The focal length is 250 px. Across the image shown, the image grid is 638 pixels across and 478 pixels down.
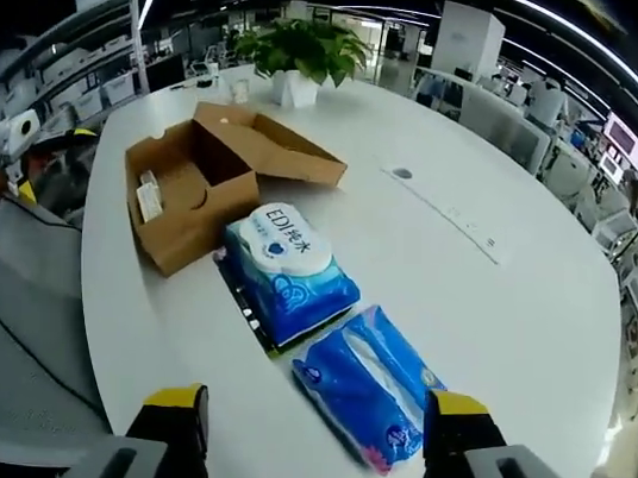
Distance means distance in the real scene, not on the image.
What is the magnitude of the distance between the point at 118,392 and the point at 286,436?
0.643ft

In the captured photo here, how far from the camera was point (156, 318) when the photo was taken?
24.1cm

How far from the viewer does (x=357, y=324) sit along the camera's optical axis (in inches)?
7.80

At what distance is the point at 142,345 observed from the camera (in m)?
0.216

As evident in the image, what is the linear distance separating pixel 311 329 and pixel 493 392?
0.234 metres

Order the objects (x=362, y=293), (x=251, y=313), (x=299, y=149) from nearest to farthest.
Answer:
(x=251, y=313), (x=362, y=293), (x=299, y=149)

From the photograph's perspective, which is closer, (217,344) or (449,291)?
(217,344)

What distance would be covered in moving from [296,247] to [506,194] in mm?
566

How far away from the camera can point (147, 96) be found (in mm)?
1068

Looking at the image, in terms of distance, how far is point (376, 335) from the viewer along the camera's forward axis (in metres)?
0.189

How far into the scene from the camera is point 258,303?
0.777 feet

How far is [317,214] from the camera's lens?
36.9 cm

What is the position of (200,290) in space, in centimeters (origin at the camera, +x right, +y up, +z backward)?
(-14.1, -5.8, -27.1)

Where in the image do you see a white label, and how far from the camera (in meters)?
(291,244), 0.235 meters

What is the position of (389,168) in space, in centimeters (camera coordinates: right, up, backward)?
(14.1, 14.5, -47.9)

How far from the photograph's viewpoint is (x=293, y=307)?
20.7cm

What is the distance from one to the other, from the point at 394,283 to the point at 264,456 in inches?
9.51

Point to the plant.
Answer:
[299,57]

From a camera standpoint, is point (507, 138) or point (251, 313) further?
point (507, 138)
